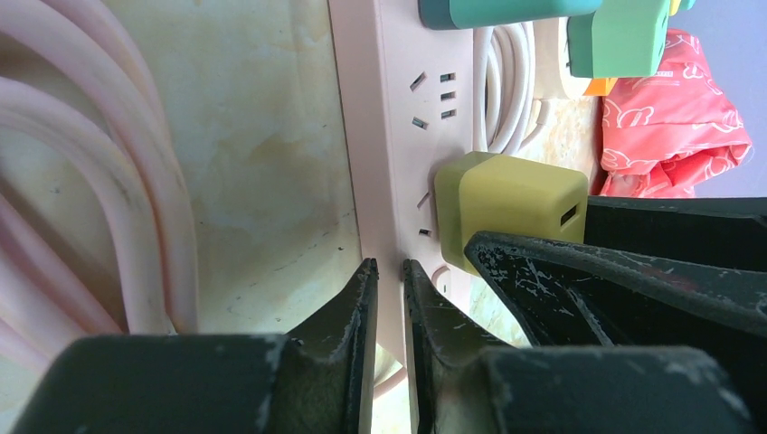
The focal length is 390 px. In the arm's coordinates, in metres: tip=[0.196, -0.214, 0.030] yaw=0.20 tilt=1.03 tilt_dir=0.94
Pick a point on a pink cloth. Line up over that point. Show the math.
Pink cloth: pixel (677, 140)
Where the gripper would land: (389, 267)
Offset right in the picture: about 0.395 m
Offset up in the picture: about 0.033 m
Picture right, in the arm's axes = (cos(yaw), sin(yaw)) = (cos(0.20), sin(0.20)) = (0.980, 0.199)
Picture up, in the arm's axes = (-sin(yaw), cos(yaw)) = (-0.199, 0.980)
Move = offset right * picture right + offset up * picture up = 0.395 * (0.980, 0.199) + 0.033 * (-0.199, 0.980) = (0.381, 0.111) m
Target = tip + move = (0.196, -0.214) + (0.381, 0.111) = (0.577, -0.103) m
Distance to move = sqrt(0.381^2 + 0.111^2) = 0.397 m
Lined up before the move (within 0.02 m)? 0.397 >= 0.02, so no
